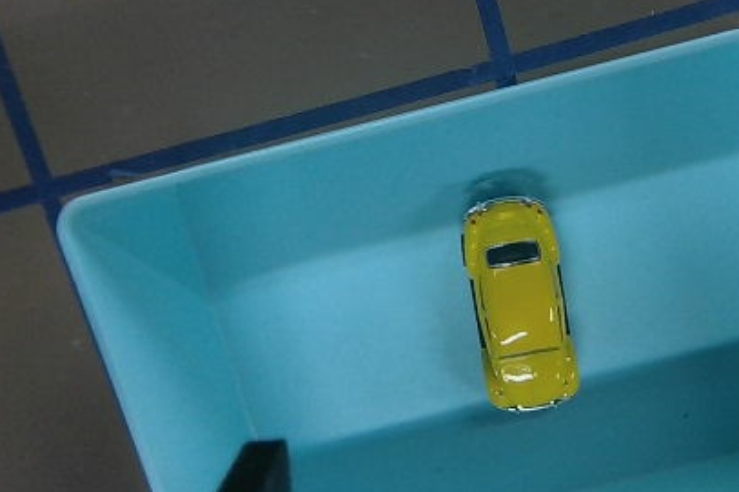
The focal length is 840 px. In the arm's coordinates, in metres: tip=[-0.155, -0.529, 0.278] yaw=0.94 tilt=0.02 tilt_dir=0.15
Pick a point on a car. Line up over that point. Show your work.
Car: pixel (509, 246)
Spot straight below the gripper: (497, 215)
Error right in the picture: about 0.005 m
Error up in the picture: about -0.014 m
Picture right, in the arm's axes = (cos(yaw), sin(yaw)) = (cos(0.94), sin(0.94)) = (0.590, 0.808)
Picture up, in the arm's axes = (-sin(yaw), cos(yaw)) = (-0.808, 0.590)
Move = error right * picture right + error up * picture up = 0.005 * (0.590, 0.808) + (-0.014) * (-0.808, 0.590) = (0.014, -0.004) m
Target = tip + move = (-0.155, -0.529) + (0.014, -0.004) = (-0.141, -0.533) m
Distance to move = sqrt(0.014^2 + (-0.004)^2) = 0.015 m
Lined up before the move (within 0.02 m)? 0.015 < 0.02, so yes
